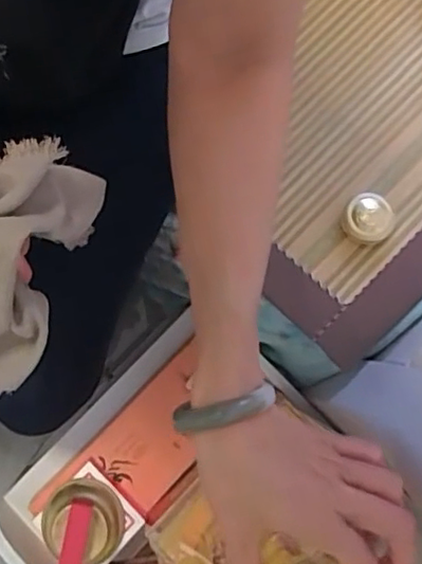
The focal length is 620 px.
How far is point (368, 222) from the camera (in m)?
0.564
